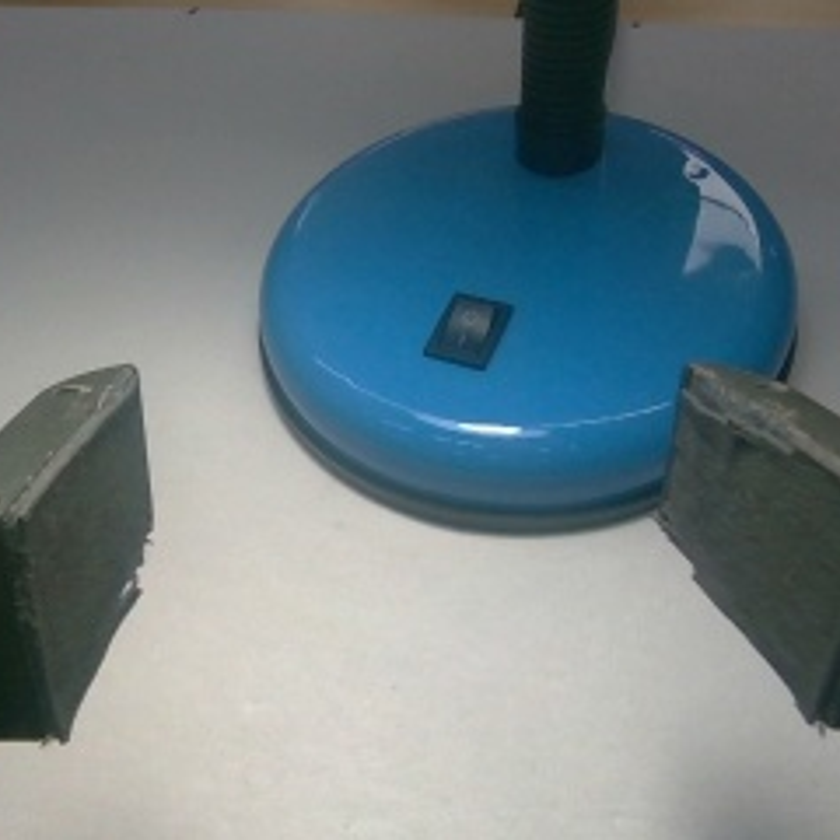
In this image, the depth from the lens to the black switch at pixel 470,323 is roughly 182 millimeters.
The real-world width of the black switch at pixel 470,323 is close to 14 millimeters.
